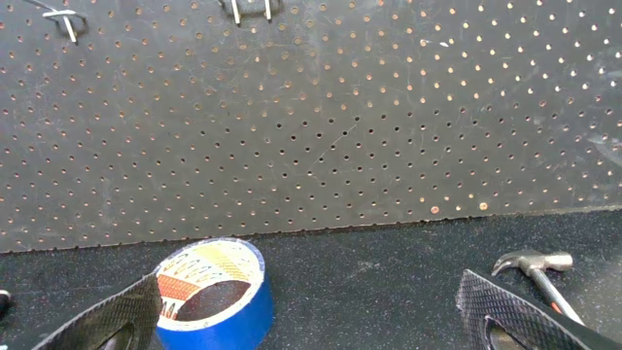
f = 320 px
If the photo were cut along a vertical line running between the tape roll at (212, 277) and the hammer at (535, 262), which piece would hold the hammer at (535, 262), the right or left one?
right
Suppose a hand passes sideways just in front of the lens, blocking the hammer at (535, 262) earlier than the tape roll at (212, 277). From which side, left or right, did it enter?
right
